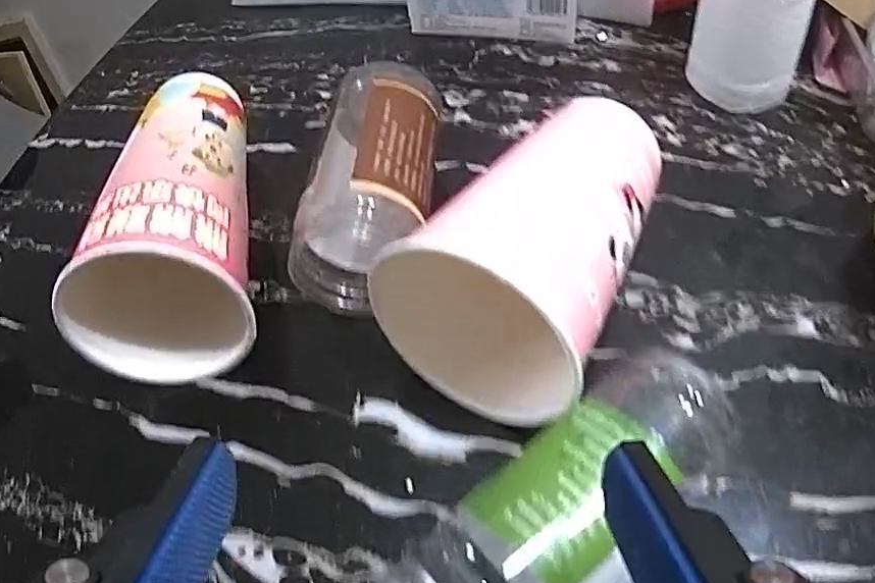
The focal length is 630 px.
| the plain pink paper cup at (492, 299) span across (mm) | 72 |
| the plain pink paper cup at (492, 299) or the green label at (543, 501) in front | green label |
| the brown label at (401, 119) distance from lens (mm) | 292 |
